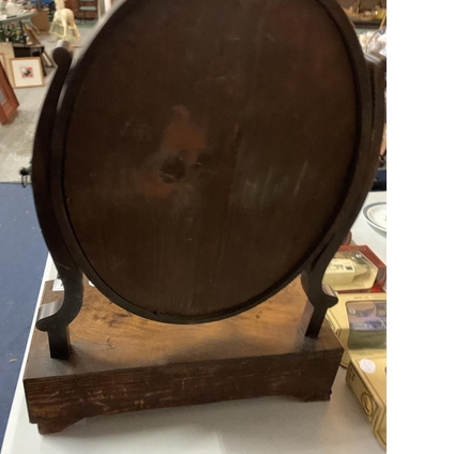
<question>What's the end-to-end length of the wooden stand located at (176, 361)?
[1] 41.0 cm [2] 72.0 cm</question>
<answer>1</answer>
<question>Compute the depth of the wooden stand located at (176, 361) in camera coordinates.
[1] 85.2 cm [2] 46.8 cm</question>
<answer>1</answer>
